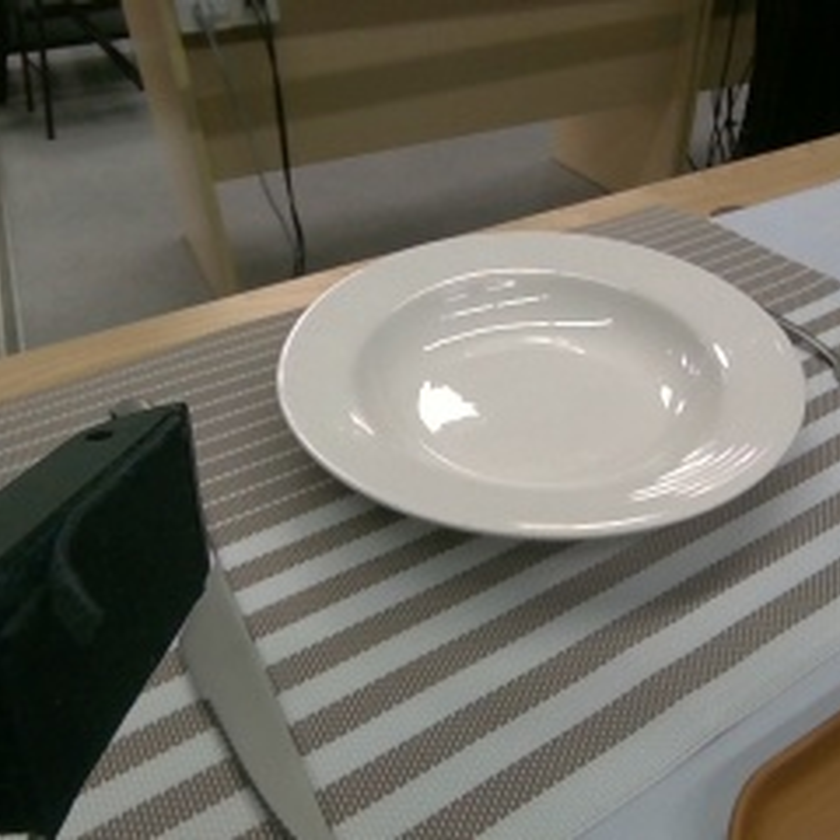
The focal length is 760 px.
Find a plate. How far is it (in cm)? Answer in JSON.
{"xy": [544, 372], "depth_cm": 35.2}
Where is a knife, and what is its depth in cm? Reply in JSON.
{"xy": [246, 701], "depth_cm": 23.0}
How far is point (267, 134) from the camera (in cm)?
143.7
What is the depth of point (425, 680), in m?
0.24
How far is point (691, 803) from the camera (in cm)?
20.8
